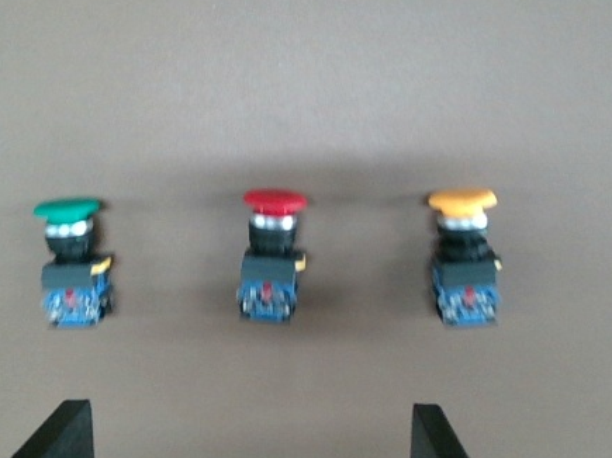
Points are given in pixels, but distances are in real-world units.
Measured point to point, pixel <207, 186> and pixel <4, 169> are 0.135m apart.
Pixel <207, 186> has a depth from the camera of 0.351m.
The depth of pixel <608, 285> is 0.357m.
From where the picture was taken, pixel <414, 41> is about 0.331m away.
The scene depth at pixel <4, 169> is 0.352m.
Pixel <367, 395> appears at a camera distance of 0.375m.
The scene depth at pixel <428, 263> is 0.357m.
